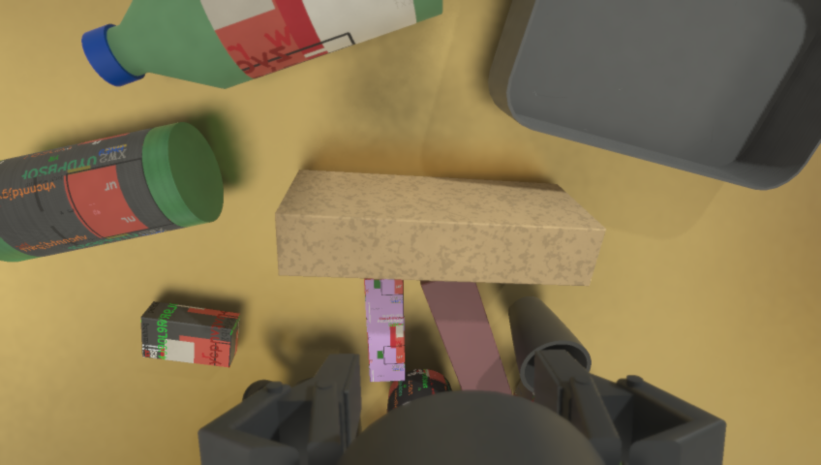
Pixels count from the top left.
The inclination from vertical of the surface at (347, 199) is 0°.
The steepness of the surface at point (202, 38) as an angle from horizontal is 16°.
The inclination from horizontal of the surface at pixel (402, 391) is 85°.
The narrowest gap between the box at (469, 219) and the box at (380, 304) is 32 mm.
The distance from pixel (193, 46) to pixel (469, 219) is 168 mm.
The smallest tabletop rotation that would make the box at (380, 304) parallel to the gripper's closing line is 89°.
